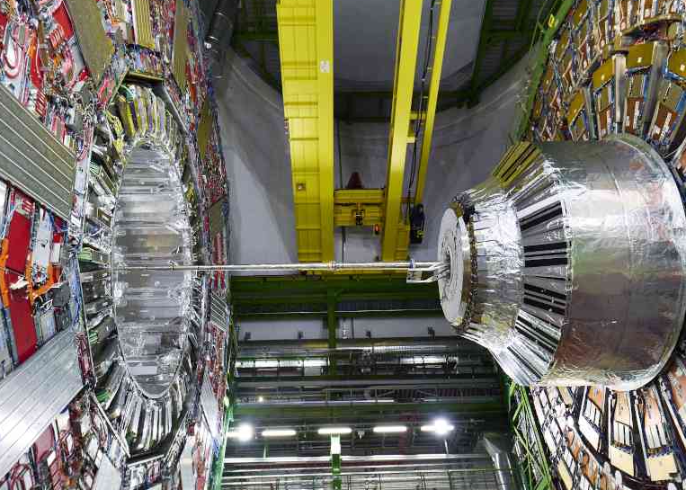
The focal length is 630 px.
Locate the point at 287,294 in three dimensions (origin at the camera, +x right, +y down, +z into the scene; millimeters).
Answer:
(-977, 896, 11393)

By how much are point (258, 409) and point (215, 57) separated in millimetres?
5794

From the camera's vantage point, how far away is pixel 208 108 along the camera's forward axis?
7.96 metres

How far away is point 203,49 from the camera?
8125mm

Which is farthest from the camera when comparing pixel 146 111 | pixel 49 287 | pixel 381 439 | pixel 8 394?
pixel 381 439

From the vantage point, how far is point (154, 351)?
6249 millimetres

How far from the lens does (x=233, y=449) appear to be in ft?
40.0

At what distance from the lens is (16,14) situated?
3.30m

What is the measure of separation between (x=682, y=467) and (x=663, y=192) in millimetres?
1783

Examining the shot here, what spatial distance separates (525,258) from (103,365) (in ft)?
9.60

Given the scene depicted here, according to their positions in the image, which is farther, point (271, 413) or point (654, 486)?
point (271, 413)

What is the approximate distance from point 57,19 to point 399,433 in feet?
35.9

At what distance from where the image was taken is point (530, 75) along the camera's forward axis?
6898 mm

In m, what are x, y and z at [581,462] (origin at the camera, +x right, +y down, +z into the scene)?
(2.09, 1.91, 5.34)

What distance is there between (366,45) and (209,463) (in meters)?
7.58

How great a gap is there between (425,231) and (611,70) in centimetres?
698

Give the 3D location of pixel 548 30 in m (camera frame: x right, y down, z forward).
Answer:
(2.14, -2.22, 6.46)

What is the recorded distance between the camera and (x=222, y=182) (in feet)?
28.6

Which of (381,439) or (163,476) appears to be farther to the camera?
(381,439)

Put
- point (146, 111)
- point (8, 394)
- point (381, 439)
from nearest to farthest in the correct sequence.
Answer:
1. point (8, 394)
2. point (146, 111)
3. point (381, 439)

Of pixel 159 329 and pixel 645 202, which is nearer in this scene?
pixel 645 202

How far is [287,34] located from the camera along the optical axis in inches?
304

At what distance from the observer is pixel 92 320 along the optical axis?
4.29 metres
